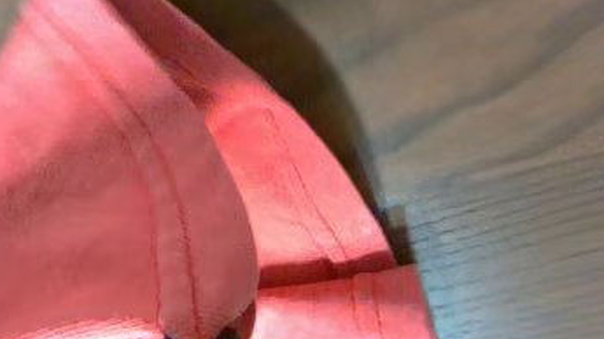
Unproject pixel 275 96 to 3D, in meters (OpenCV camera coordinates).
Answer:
(-0.008, -0.019, 0.151)

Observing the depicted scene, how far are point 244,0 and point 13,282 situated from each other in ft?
0.37

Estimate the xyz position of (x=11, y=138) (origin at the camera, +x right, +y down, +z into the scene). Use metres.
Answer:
(-0.086, -0.009, 0.157)

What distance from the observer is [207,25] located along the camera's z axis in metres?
0.15

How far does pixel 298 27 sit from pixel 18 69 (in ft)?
0.26

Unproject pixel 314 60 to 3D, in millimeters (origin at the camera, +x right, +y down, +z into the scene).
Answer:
(2, -29, 152)

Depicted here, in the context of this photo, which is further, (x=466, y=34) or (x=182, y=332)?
(x=466, y=34)

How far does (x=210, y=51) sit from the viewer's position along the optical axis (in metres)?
0.14

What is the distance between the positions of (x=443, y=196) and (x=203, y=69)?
7.7 cm

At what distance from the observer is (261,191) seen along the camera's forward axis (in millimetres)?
164

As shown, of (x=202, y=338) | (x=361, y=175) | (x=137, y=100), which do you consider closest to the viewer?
(x=202, y=338)

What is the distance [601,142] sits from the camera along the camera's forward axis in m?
0.17

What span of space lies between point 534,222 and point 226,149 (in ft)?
0.30

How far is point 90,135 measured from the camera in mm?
154

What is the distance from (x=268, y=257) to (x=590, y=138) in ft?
0.30

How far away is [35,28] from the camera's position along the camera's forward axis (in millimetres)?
144

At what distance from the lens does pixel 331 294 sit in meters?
0.17

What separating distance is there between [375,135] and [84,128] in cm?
8.1

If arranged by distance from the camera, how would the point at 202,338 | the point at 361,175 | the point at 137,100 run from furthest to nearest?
the point at 361,175, the point at 137,100, the point at 202,338

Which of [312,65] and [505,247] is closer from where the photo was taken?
[312,65]

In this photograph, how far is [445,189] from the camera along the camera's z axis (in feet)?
0.56

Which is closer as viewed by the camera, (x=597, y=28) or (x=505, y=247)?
(x=597, y=28)

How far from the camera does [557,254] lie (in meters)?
0.18
